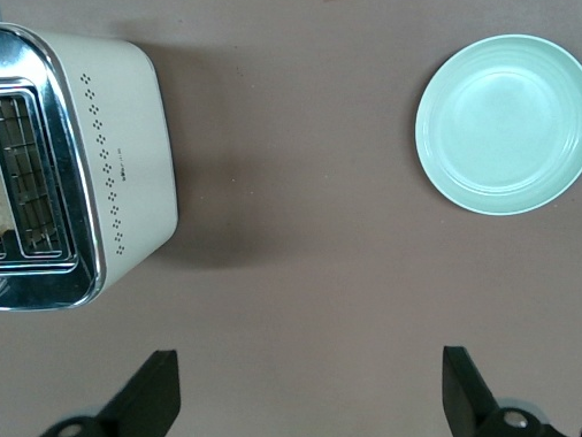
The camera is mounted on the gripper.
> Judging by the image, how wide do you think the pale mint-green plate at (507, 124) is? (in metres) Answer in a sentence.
Width-wise, the pale mint-green plate at (507, 124) comes in at 0.20 m.
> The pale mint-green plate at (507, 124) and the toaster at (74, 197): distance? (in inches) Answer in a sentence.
Going straight from the pale mint-green plate at (507, 124) to the toaster at (74, 197) covers 17 in.
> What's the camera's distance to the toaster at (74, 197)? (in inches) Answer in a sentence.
The estimated depth of the toaster at (74, 197) from the camera is 15 in.
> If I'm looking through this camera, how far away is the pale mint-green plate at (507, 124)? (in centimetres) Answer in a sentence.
The z-distance from the camera to the pale mint-green plate at (507, 124) is 50 cm.
